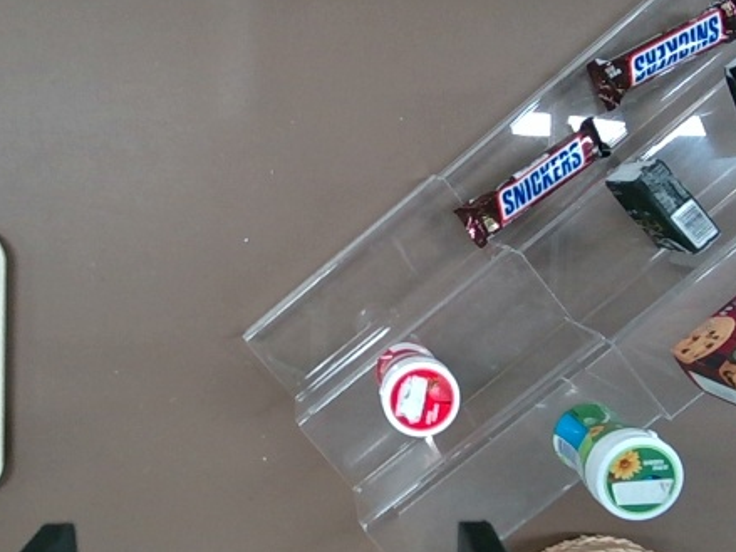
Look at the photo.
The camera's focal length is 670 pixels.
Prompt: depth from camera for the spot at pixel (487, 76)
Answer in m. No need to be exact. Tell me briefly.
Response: Close to 0.60 meters.

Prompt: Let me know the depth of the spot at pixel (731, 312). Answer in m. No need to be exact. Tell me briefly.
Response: The depth is 0.48 meters.

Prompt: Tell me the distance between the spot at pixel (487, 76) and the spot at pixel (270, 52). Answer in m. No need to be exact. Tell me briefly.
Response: 0.19 meters

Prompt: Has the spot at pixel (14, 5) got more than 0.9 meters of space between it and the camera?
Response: no

